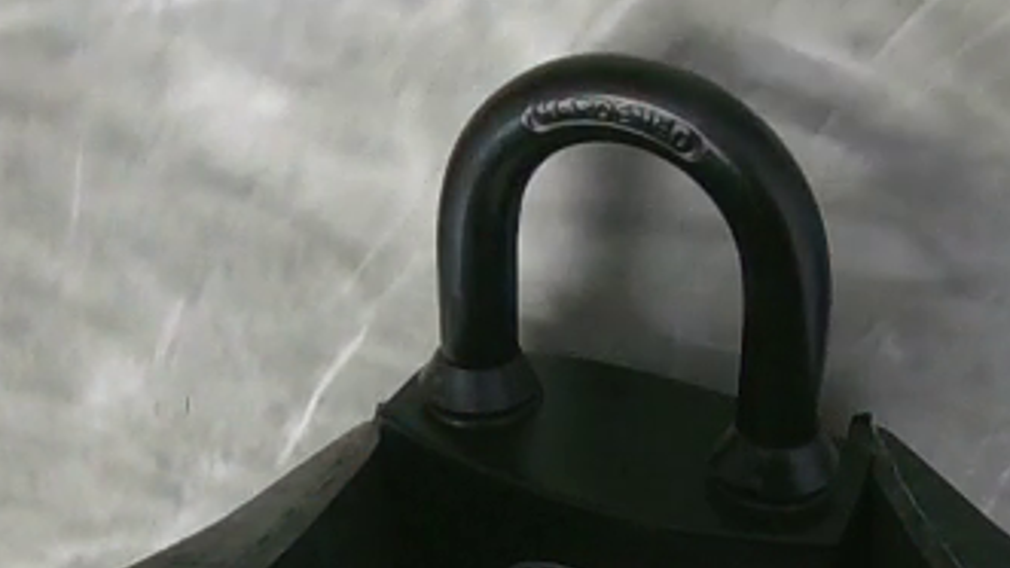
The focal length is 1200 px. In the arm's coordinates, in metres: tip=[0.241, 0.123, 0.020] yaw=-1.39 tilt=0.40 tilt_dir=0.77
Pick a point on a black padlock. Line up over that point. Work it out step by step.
Black padlock: pixel (627, 566)
Where the gripper would land: (623, 448)
Offset right in the picture: about 0.008 m
Offset up in the picture: about 0.007 m, ignoring height (the point only appears below the landing spot because of the viewpoint)
Picture right, in the arm's axes = (cos(yaw), sin(yaw)) = (cos(-1.39), sin(-1.39)) = (0.180, -0.984)
Picture up, in the arm's axes = (-sin(yaw), cos(yaw)) = (0.984, 0.180)
Move = offset right * picture right + offset up * picture up = 0.008 * (0.180, -0.984) + 0.007 * (0.984, 0.180) = (0.008, -0.007) m
Goal = tip + move = (0.241, 0.123) + (0.008, -0.007) = (0.249, 0.116) m
Length of the move = sqrt(0.008^2 + (-0.007)^2) = 0.011 m
Lined up before moving (within 0.02 m)? 0.011 < 0.02, so yes
